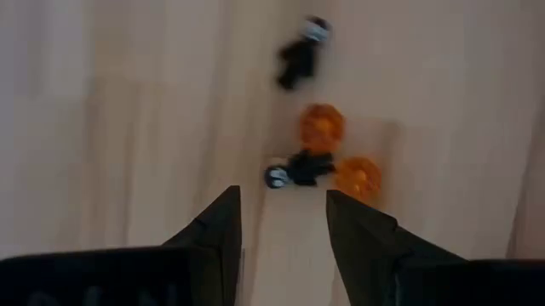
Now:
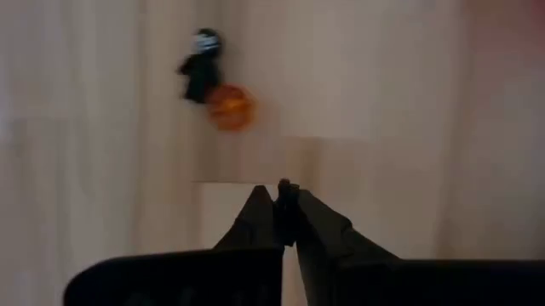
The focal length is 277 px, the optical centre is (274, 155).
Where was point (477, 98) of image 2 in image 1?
out of view
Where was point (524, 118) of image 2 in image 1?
out of view
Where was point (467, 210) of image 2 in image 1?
[528, 217]
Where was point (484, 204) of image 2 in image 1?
out of view
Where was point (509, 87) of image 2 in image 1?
out of view
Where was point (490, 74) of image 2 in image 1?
out of view
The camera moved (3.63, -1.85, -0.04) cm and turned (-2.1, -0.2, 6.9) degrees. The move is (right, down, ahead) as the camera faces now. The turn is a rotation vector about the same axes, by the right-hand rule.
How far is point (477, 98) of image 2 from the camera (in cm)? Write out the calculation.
Match in image 1: out of view, so can't triangulate
Depth ≈ 14.2 cm
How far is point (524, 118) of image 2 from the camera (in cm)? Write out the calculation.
Match in image 1: out of view, so can't triangulate
Depth ≈ 14.4 cm
